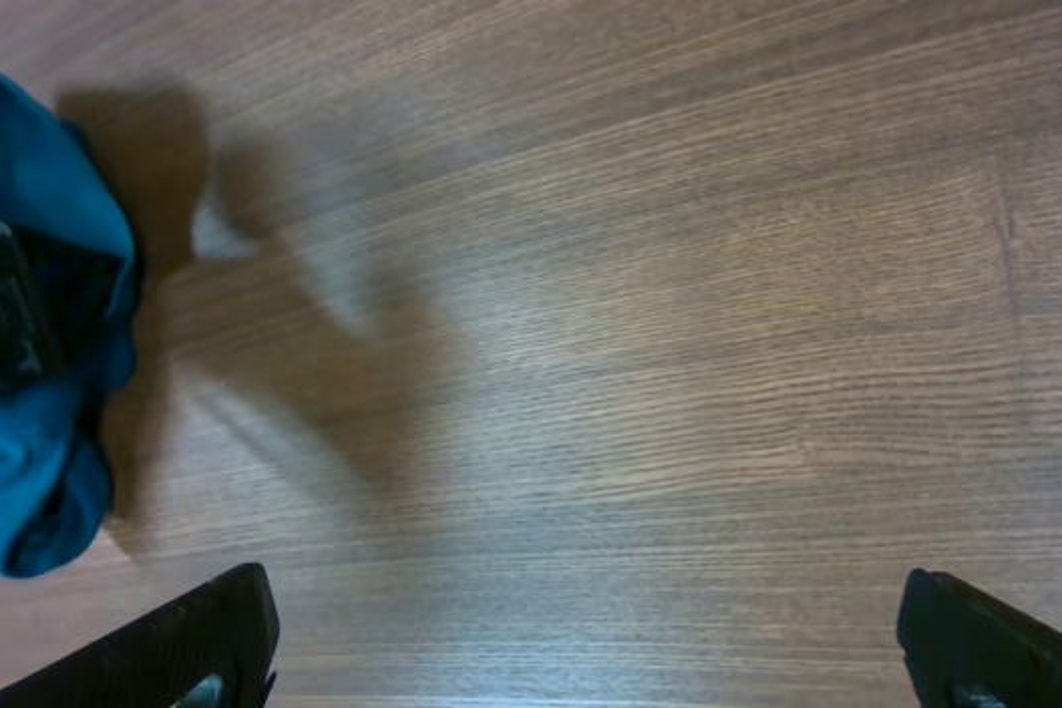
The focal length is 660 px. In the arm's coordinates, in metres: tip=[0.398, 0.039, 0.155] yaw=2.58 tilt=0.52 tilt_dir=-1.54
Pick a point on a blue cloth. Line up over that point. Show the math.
Blue cloth: at (37, 475)
Spot straight below the gripper: (732, 449)
Error right in the image: about -0.327 m
Error up in the image: about -0.024 m
Image right, in the arm's axes = (cos(yaw), sin(yaw)) = (cos(2.58), sin(2.58)) = (-0.846, 0.533)
Image up, in the arm's axes = (-sin(yaw), cos(yaw)) = (-0.533, -0.846)
Move = error right * image right + error up * image up = -0.327 * (-0.846, 0.533) + (-0.024) * (-0.533, -0.846) = (0.289, -0.154) m
Target = tip + move = (0.398, 0.039) + (0.289, -0.154) = (0.687, -0.115) m
Length of the move = sqrt(0.289^2 + (-0.154)^2) = 0.327 m
Already lined up (within 0.02 m)? 0.327 >= 0.02, so no
